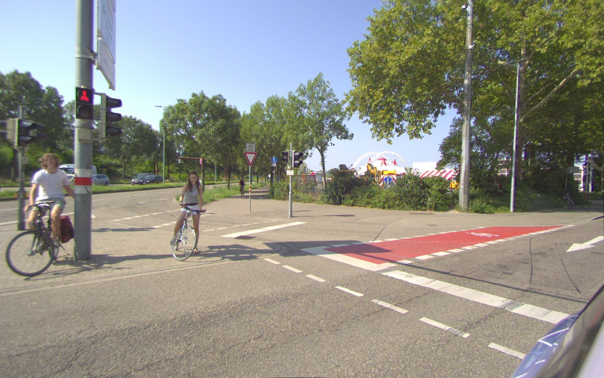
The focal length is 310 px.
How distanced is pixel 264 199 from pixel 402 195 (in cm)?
1019

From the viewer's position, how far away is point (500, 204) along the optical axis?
18.3 m

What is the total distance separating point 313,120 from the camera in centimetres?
1855

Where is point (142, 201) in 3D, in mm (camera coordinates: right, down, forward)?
(-9997, 1017, 20054)

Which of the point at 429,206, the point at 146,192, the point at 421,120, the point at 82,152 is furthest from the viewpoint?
the point at 82,152

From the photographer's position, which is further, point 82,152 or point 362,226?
point 82,152

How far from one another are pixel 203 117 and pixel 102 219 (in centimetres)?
1395

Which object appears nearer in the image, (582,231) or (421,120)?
(582,231)

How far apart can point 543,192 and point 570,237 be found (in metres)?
17.6

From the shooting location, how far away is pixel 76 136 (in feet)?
149

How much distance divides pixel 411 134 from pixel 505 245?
1198 cm

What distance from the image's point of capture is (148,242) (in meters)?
7.70

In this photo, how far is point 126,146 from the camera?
55.7 meters

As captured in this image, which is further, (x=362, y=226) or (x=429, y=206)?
(x=429, y=206)

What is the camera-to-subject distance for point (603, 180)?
42.0m

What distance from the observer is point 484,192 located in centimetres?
1833

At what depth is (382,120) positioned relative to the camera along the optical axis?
2041cm

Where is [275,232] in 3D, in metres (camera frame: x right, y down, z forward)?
(-0.71, 1.41, 9.77)

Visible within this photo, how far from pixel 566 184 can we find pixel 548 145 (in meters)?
4.26

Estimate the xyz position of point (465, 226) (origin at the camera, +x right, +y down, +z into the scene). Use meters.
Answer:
(6.46, 1.54, 12.02)

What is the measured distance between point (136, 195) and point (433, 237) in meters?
23.2

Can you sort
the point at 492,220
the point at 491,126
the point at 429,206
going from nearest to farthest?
the point at 492,220, the point at 429,206, the point at 491,126

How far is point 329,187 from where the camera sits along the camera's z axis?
68.3 feet
